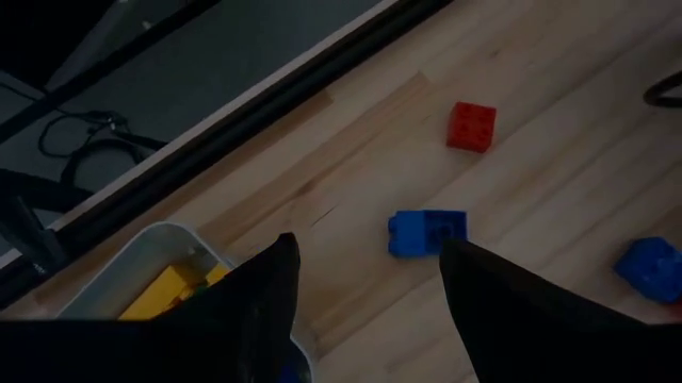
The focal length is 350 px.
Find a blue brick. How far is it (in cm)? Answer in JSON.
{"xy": [427, 231], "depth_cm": 24.3}
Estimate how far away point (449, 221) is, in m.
0.247
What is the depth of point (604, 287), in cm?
25.3
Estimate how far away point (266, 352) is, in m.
0.073
